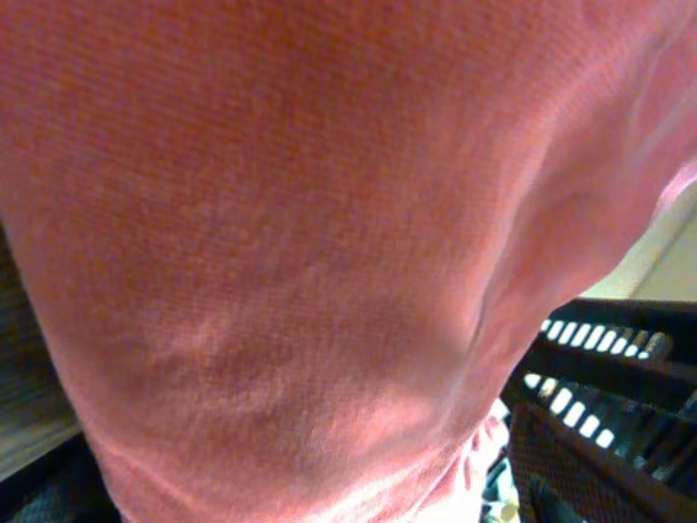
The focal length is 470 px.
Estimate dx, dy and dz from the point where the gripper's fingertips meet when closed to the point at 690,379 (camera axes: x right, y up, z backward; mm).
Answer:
(92, 4, -28)

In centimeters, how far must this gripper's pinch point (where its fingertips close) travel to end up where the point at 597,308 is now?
14.3

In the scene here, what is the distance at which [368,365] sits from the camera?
73mm

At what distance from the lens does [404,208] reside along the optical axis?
0.203 feet

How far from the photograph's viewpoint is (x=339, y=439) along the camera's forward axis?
7.8 cm

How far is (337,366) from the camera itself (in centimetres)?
7.0

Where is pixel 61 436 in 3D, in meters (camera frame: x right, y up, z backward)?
(-0.053, -0.032, -0.084)

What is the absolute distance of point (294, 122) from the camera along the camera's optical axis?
0.050 metres

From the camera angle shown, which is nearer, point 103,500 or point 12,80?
point 12,80

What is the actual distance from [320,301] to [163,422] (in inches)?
1.09

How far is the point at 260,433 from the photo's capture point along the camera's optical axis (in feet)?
0.229

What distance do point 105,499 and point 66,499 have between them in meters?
0.012

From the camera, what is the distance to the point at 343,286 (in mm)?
64

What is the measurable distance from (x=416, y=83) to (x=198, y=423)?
53mm

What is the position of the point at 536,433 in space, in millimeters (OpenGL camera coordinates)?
(34, -31, -86)

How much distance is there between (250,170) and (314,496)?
0.060 metres

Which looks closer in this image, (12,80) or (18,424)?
(12,80)

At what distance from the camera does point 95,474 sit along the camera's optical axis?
7.6 centimetres

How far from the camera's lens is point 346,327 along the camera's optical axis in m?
0.067

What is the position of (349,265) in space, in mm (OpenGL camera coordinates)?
(0, 0, -62)

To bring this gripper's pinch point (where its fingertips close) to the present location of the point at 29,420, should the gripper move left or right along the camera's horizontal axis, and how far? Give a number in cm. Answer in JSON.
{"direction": "left", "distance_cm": 4.8}

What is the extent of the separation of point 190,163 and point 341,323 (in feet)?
0.100

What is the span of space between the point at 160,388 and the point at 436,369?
0.045m

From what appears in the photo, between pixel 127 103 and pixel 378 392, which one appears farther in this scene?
pixel 378 392

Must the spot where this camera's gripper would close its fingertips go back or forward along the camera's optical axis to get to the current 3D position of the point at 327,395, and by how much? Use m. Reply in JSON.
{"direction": "back", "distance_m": 0.023}
